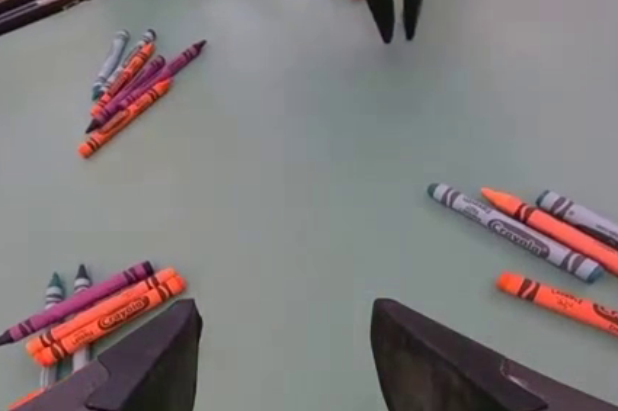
If someone wants the gripper to back off from the blue-grey crayon at (x=543, y=246), which way, right or left, should they move it in the camera's view? Return JSON.
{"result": "left"}
Would a leftward sideways sweep of the gripper, in the camera's view, be the direction that could clip the blue-grey crayon at (x=543, y=246)? Return JSON.
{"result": "no"}
